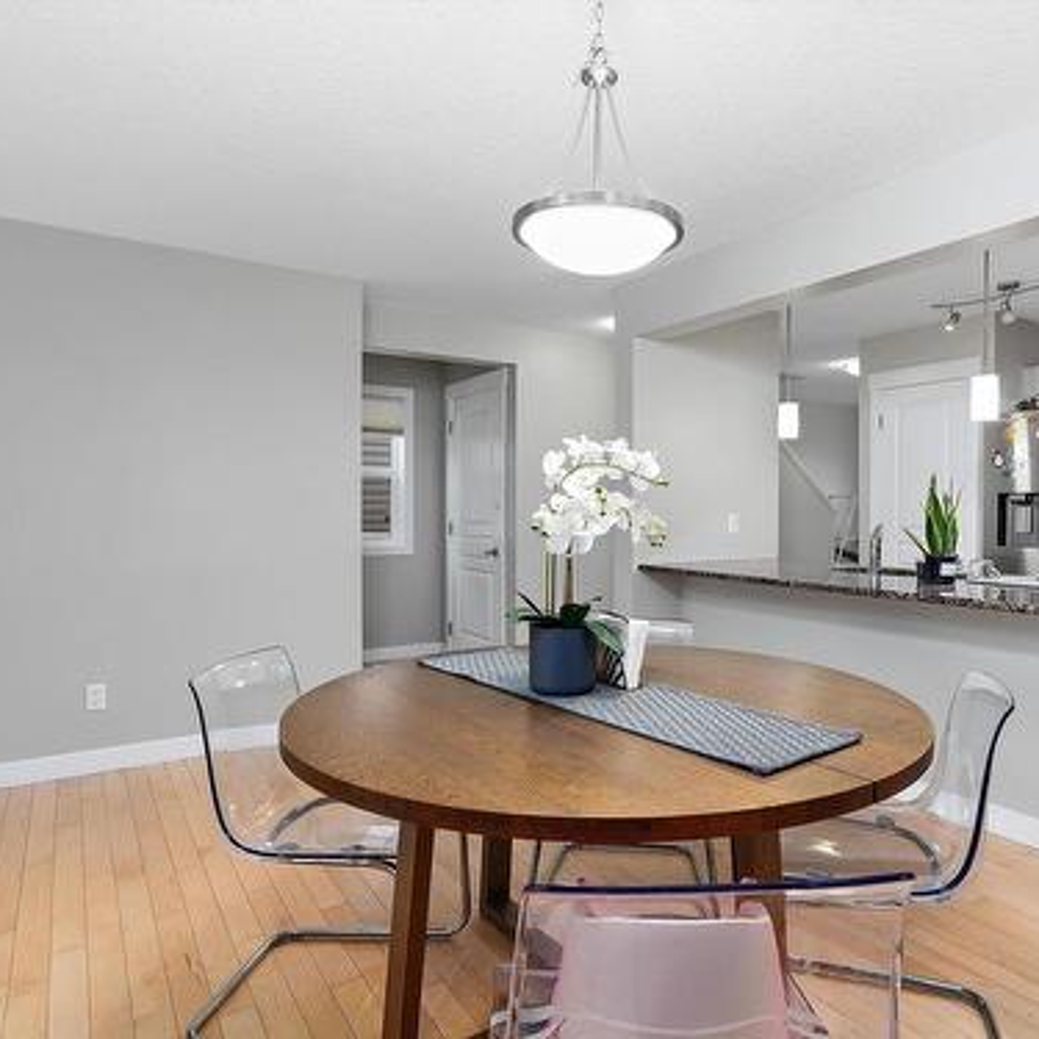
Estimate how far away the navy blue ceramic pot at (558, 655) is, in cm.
183.1
